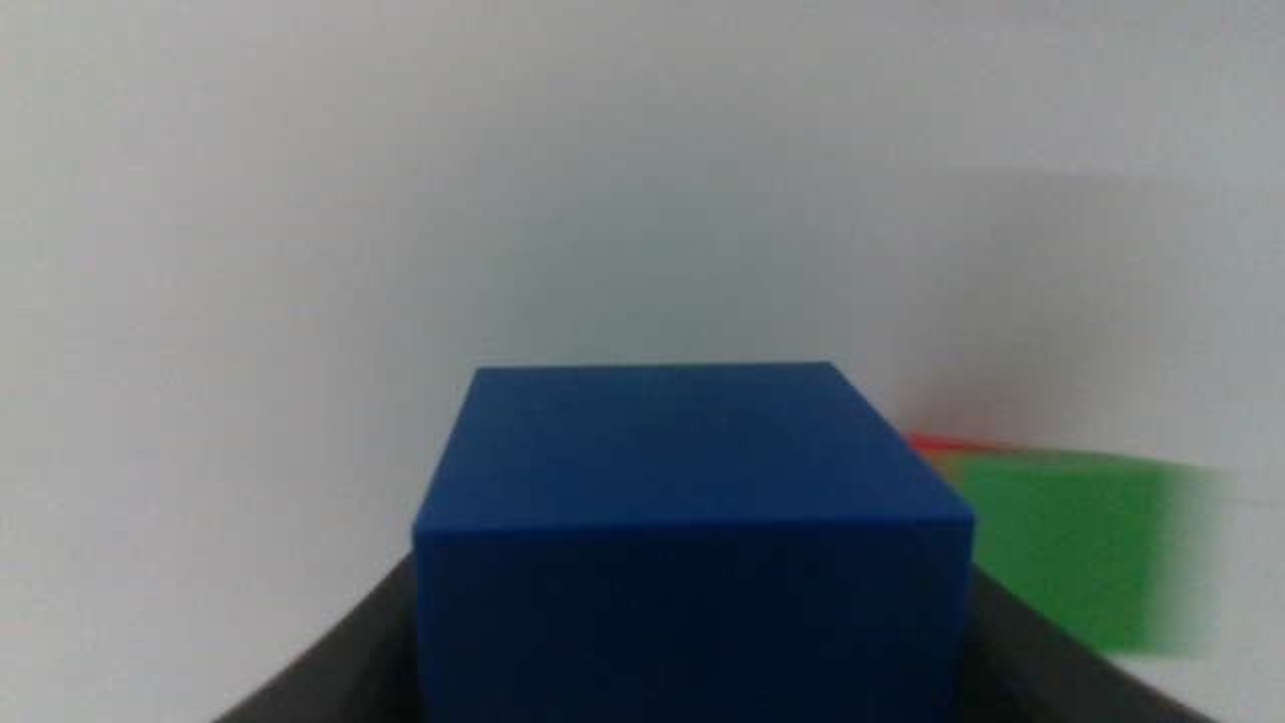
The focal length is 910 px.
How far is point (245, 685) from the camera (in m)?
0.307
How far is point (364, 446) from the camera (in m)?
0.309
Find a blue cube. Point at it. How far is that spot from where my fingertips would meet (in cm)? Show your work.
Where the fingertips would meet: at (671, 598), depth ≈ 11.9 cm
Blue cube: at (693, 535), depth ≈ 9.0 cm
Forward = object depth − fingertip depth = 9.0 − 11.9 = -2.9 cm
Right of the fingertips ≈ 0.1 cm
Down from the fingertips ≈ -1.4 cm
Straight-line distance = √(forward² + right² + down²) = √((-2.9)² + 0.1² + (-1.4)²) = 3.2 cm
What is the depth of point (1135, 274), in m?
0.342
